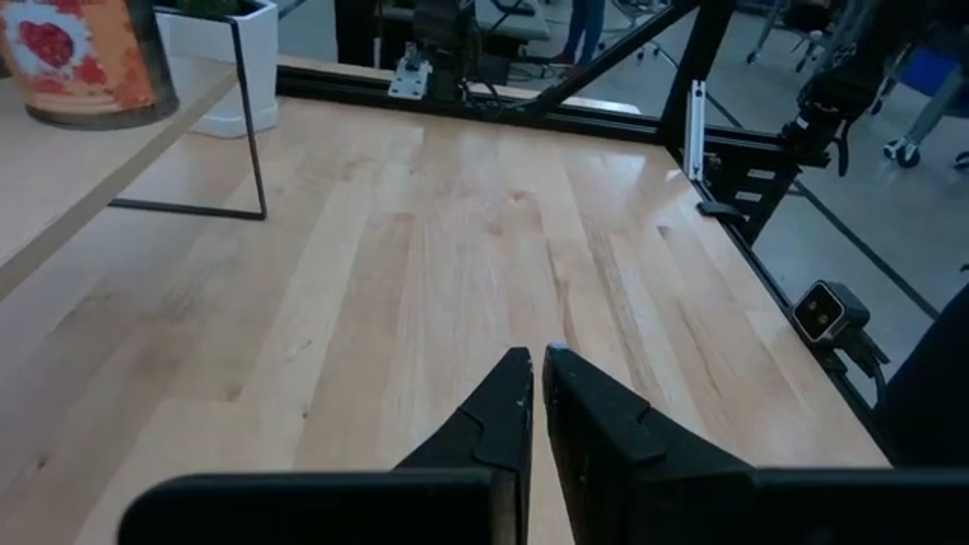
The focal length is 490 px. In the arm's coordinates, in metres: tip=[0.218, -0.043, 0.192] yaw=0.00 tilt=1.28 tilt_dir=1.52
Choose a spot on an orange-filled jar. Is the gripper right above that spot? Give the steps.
Orange-filled jar: pixel (82, 52)
Spot straight below the gripper: below the picture
Gap right in the picture ≈ -0.222 m
Gap up in the picture ≈ 0.195 m
Picture right, in the arm's axes = (cos(yaw), sin(yaw)) = (cos(0.00), sin(0.00)) = (1.000, 0.000)
Picture up, in the arm's axes = (-sin(yaw), cos(yaw)) = (0.000, 1.000)
Move = gap right × picture right + gap up × picture up = -0.222 × (1.000, 0.000) + 0.195 × (0.000, 1.000) = (-0.222, 0.195) m
Target = tip + move = (0.218, -0.043) + (-0.222, 0.195) = (-0.004, 0.152) m
Length of the move = √((-0.222)² + 0.195²) = 0.295 m
Lined up (within 0.02 m)? 0.295 ≥ 0.02, so no
